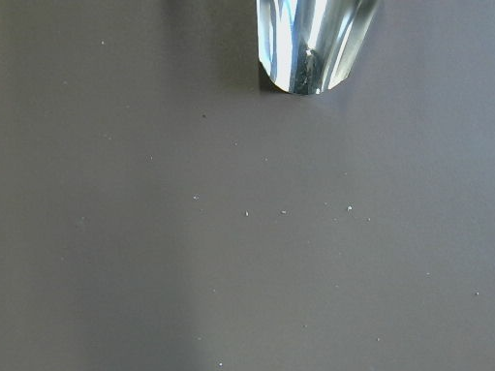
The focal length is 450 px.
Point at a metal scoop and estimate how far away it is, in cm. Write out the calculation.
Pixel: (310, 39)
Edge pixels: (259, 47), (359, 47)
Apparent size = 359 - 259 = 100 px
Real size ≈ 7.3 cm
Depth = focal length · real size / apparent size = 450 · 7.3 / 100 = 32.9 cm
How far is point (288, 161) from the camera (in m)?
0.348
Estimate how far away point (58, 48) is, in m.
0.346
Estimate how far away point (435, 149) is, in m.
0.347
